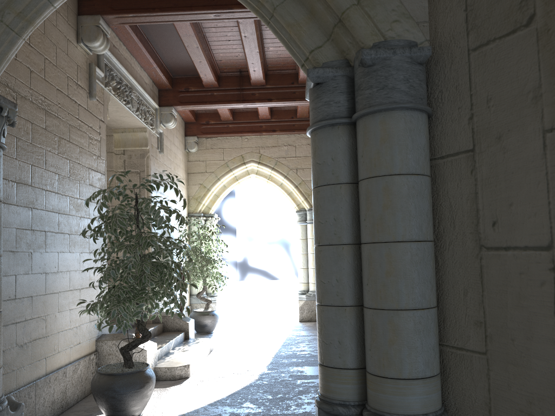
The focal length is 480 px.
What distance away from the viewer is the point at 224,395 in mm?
3576

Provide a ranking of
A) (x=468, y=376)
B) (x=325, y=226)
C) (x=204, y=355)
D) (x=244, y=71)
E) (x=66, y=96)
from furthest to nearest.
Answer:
1. (x=244, y=71)
2. (x=204, y=355)
3. (x=66, y=96)
4. (x=325, y=226)
5. (x=468, y=376)

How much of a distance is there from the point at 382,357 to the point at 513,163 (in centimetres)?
76

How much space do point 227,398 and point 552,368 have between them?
2542mm

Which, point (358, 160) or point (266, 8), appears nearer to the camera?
point (358, 160)

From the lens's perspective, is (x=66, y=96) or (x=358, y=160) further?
(x=66, y=96)

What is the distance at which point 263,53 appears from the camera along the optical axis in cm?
542

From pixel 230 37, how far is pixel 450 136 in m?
3.89

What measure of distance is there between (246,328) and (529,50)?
592 cm

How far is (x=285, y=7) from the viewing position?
1.90m

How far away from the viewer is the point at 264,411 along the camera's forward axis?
317cm

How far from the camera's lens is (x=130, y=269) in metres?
2.97

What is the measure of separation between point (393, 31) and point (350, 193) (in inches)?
23.4

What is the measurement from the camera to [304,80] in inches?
230

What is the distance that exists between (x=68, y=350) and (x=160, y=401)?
75 cm

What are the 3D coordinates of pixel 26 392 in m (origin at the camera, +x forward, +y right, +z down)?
(2.83, -1.48, 0.96)

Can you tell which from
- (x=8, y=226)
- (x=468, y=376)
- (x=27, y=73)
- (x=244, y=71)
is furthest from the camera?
(x=244, y=71)

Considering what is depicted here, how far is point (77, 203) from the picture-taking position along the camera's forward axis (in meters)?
3.63

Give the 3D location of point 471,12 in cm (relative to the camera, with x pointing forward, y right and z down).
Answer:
(163, 66, -74)

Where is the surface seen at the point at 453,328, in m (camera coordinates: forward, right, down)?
(1.70, 0.62, 0.35)

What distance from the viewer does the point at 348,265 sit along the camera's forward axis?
1.81 m

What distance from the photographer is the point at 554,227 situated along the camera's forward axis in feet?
4.49

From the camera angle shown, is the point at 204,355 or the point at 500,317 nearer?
the point at 500,317
